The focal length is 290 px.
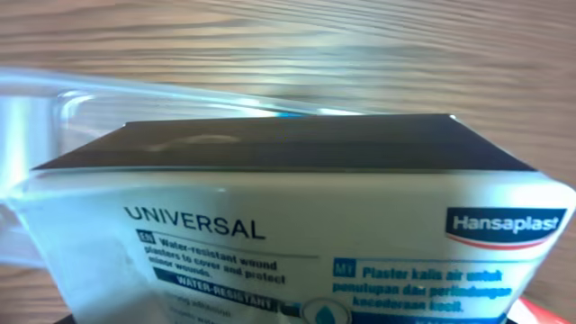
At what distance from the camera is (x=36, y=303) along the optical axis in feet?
1.060

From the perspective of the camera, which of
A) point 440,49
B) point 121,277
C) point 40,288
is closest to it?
point 121,277

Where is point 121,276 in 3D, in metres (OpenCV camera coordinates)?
(-0.036, 0.026, 0.064)

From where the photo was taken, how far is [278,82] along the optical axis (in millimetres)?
267

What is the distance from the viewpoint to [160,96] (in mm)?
274

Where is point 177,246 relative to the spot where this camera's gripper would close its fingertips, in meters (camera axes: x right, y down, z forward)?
(-0.021, -0.018, -0.036)

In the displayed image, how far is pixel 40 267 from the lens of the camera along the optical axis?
31.5 centimetres

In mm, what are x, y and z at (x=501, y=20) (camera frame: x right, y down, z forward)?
(186, -121, 249)

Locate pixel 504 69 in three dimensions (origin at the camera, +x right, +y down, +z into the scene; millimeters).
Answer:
(194, -81, 256)

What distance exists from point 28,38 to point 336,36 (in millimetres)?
285

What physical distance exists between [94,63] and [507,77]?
0.378m

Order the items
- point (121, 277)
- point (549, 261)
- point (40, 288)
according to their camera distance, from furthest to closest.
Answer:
1. point (40, 288)
2. point (549, 261)
3. point (121, 277)

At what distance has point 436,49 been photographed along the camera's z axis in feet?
0.840

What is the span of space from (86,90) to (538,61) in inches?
16.27

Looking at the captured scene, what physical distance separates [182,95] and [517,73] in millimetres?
303

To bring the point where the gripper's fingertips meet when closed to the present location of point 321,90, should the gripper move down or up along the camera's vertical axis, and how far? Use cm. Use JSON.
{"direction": "up", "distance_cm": 9.9}

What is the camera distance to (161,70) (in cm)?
27.0

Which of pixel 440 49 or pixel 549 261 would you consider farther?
pixel 549 261

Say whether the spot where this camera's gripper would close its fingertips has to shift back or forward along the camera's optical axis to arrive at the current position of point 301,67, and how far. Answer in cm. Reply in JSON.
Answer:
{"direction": "forward", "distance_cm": 16.9}

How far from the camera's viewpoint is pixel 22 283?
31.9 centimetres

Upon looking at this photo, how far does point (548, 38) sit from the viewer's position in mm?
250

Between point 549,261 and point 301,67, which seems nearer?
point 301,67

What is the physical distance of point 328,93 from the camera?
0.877 feet

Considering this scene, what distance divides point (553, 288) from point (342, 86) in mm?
294

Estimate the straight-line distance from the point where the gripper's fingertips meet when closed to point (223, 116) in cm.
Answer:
20.4

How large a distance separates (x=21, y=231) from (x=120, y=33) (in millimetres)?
235

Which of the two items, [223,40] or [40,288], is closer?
[223,40]
